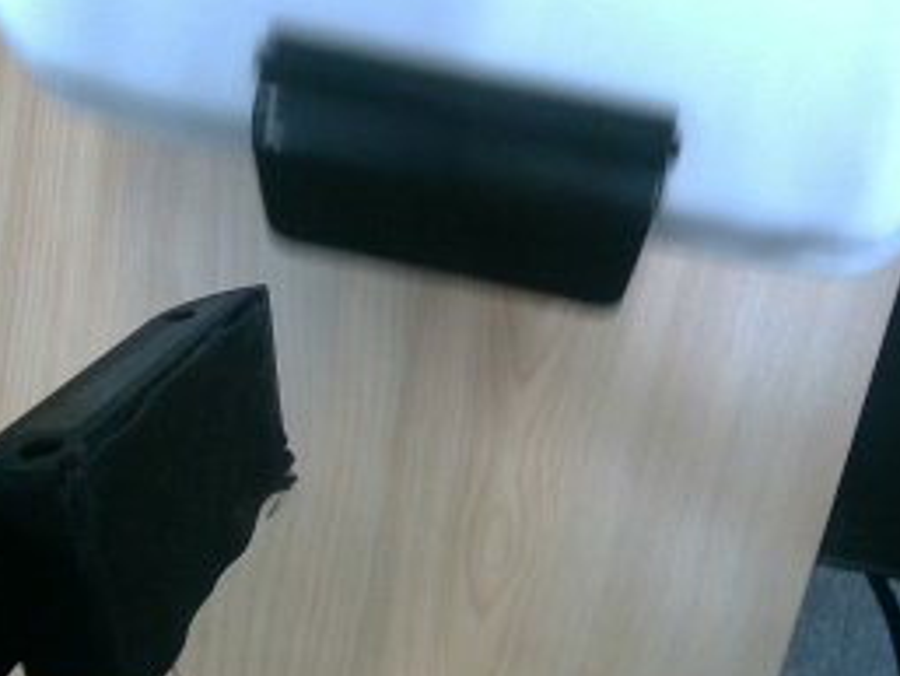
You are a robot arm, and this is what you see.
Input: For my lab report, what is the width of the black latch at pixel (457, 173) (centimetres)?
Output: The black latch at pixel (457, 173): about 3.5 centimetres.
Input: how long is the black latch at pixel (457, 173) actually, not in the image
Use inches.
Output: I'd guess 2.7 inches.
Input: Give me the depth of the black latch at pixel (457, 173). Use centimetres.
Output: Looks like 12.6 centimetres.
